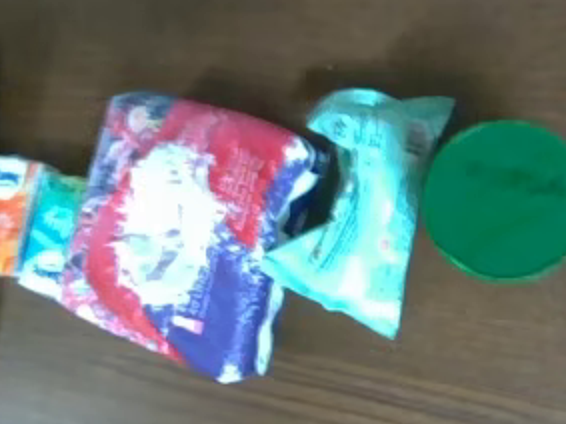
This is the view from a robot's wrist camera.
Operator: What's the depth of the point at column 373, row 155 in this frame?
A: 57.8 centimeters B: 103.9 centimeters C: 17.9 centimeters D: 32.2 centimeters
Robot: D
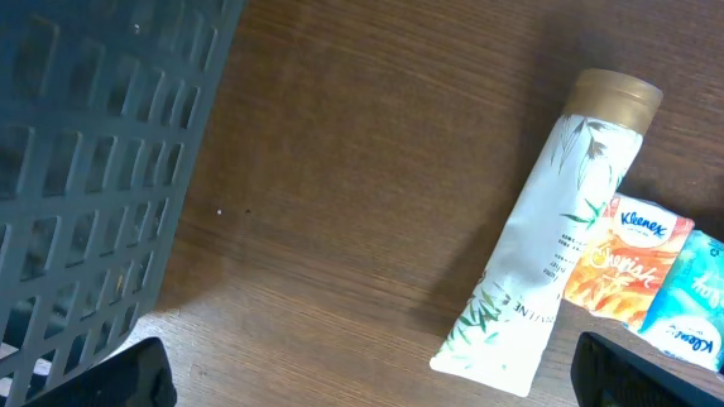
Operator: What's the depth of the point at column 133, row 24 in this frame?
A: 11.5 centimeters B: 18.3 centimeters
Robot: B
